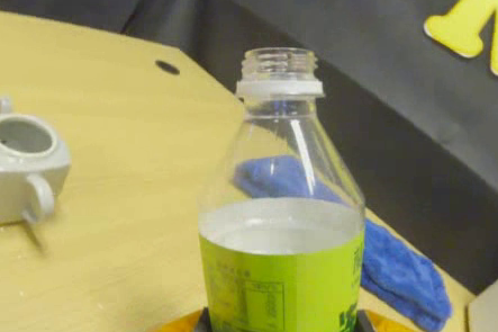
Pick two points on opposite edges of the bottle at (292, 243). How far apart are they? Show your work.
Real size ≈ 5.1 cm
Opposite edges: (200, 243), (362, 243)
Size in pixels = 362 - 200 = 162 px
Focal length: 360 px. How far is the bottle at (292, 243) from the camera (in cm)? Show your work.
Depth = focal length · real size / size in pixels = 360 · 5.1 / 162 = 11.3 cm
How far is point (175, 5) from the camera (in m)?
0.91
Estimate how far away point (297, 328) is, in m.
0.10
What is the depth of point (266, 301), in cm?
10.1
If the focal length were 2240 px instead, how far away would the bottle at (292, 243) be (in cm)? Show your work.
Depth = focal length · real size / size in pixels = 2240 · 5.1 / 162 = 70.5 cm
